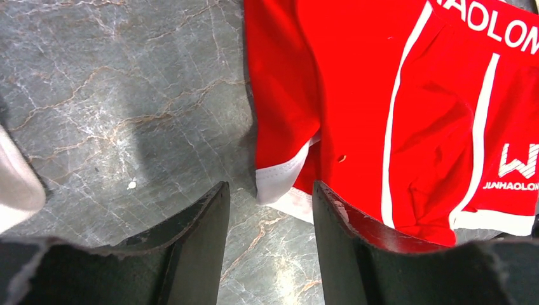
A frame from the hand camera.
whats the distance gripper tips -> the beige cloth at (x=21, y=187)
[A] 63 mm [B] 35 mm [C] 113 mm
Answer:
C
